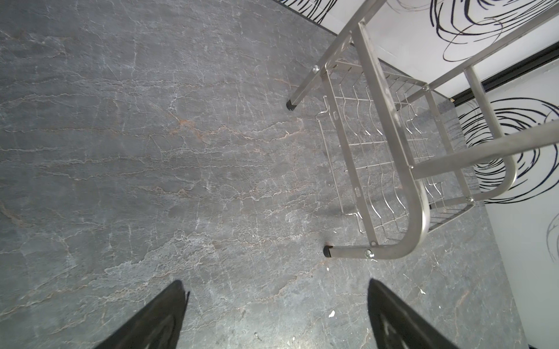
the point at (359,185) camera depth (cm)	23.6
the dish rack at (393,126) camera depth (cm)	18.1
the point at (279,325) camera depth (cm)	23.5
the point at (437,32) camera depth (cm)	50.3
